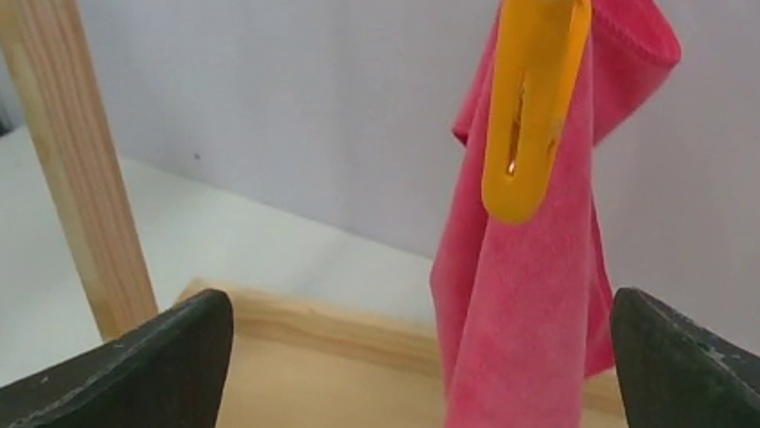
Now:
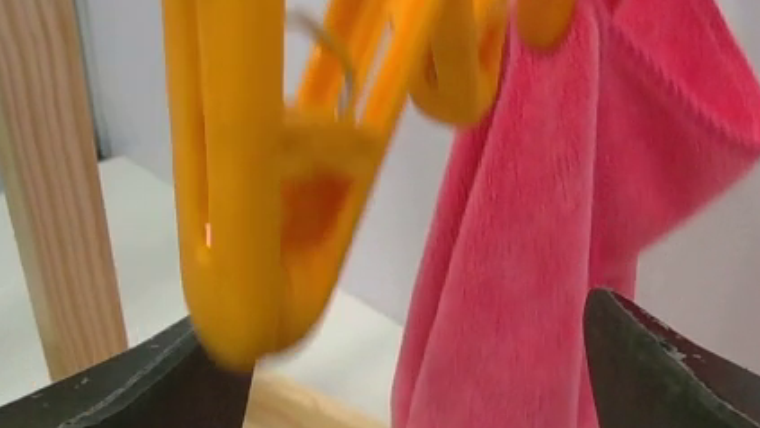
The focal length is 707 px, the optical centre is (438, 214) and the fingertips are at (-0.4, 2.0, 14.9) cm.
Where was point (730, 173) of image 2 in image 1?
[655, 82]
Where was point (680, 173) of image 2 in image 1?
[624, 85]
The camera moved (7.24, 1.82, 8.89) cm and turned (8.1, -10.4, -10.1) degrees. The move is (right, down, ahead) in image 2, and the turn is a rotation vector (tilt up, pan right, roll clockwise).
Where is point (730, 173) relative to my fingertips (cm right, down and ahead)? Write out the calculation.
Same point in image 1: (655, 82)
Lens distortion: small
Corrected for the turn = (655, 82) rotated by (-8.1, 10.4, 10.1) degrees = (814, 231)
Shift in x = 814 − 730 = 84 px
Pixels from centre = 814 − 438 = 376 px
Depth = (focal length × move right − pixels from centre × move ahead) / shift = (707 × 7.24 − 376 × 8.89) / 84 = (5118.68 − 3342.64) / 84 = 1776.04 / 84 = 21.1 cm
Right of the camera = (x − centre x) × depth / focal length = (730 − 438) × 21.1 / 707 = 8.7 cm
Down from the camera = (y − centre y) × depth / focal length = (173 − 214) × 21.1 / 707 = -1.2 cm
Offset = (right, down, depth) − fingertips = (8.7, -1.2, 21.1) − (-0.4, 2.0, 14.9) = (9.1, -3.2, 6.2) cm
If I closed now, would that point be between the fingertips? no
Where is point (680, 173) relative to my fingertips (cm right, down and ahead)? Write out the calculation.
Same point in image 1: (624, 85)
Lens distortion: small
Corrected for the turn = (624, 85) rotated by (-8.1, 10.4, 10.1) degrees = (778, 229)
Shift in x = 778 − 680 = 98 px
Pixels from centre = 778 − 438 = 340 px
Depth = (focal length × move right − pixels from centre × move ahead) / shift = (707 × 7.24 − 340 × 8.89) / 98 = (5118.68 − 3022.6) / 98 = 2096.08 / 98 = 21.4 cm
Right of the camera = (x − centre x) × depth / focal length = (680 − 438) × 21.4 / 707 = 7.3 cm
Down from the camera = (y − centre y) × depth / focal length = (173 − 214) × 21.4 / 707 = -1.2 cm
Offset = (right, down, depth) − fingertips = (7.3, -1.2, 21.4) − (-0.4, 2.0, 14.9) = (7.7, -3.2, 6.5) cm
If I closed now, would that point be between the fingertips? no
